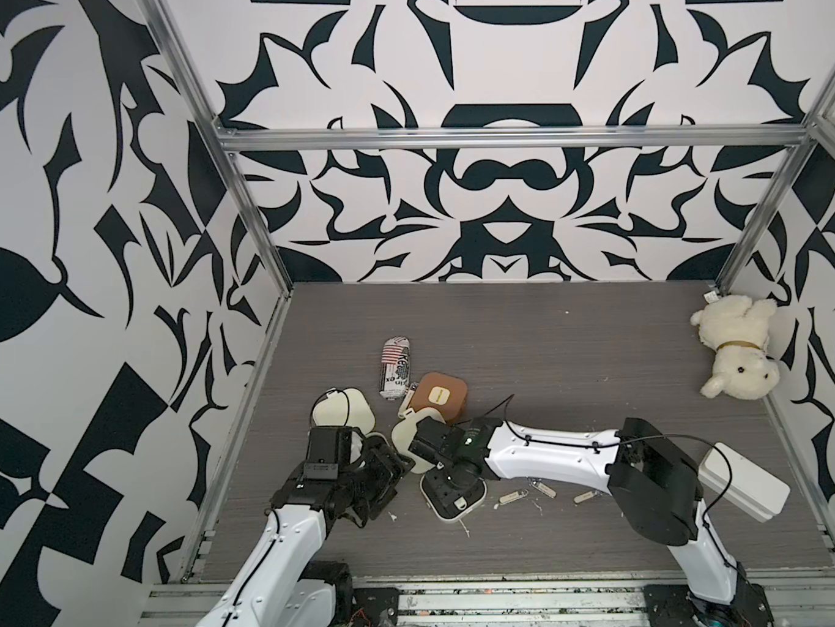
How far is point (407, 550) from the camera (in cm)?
82.7
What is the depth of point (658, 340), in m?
1.109
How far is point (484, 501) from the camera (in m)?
0.869
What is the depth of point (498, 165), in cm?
101.1
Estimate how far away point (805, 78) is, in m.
0.880
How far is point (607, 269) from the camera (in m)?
1.235
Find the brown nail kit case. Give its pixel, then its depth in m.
(447, 392), 0.998 m
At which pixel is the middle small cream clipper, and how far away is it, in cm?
(543, 488), 88.0 cm
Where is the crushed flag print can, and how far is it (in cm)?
(395, 368), 101.7 cm
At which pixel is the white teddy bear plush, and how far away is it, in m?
(736, 329), 1.030 m
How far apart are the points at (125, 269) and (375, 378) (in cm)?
49.1
